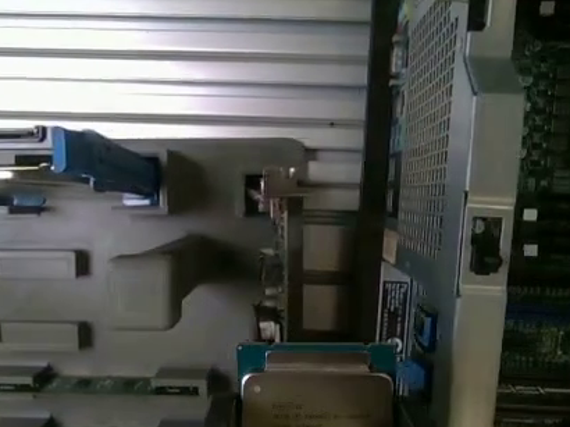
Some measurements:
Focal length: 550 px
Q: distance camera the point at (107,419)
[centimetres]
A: That's 34.7 cm.
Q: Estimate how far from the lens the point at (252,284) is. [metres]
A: It's roughly 0.345 m from the lens.
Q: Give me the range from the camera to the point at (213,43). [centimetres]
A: It's roughly 35.2 cm from the lens.
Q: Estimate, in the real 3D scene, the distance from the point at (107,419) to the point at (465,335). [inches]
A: Best guess: 10.2 in.
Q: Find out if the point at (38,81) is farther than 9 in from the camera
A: yes
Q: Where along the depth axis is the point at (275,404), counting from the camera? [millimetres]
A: Around 137 mm.
